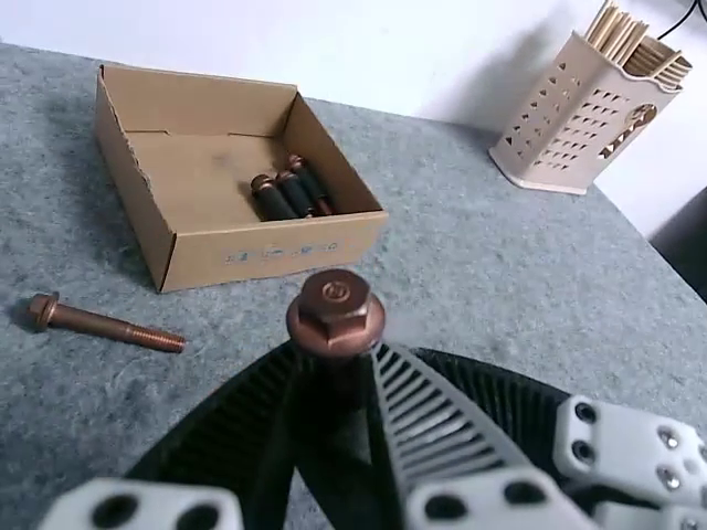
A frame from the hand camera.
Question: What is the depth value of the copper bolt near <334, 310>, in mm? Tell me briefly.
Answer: The copper bolt near <334, 310> is at a depth of 108mm.

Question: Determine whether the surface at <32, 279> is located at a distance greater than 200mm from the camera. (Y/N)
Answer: Y

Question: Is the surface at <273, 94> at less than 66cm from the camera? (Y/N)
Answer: Y

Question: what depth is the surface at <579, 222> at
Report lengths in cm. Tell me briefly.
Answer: Measured from the camera, the surface at <579, 222> is 56cm away.

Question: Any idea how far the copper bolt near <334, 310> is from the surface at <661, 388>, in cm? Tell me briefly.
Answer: Going straight from the copper bolt near <334, 310> to the surface at <661, 388> covers 42cm.

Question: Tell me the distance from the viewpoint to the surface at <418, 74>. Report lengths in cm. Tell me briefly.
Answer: Relative to the camera, the surface at <418, 74> sits at a depth of 55cm.

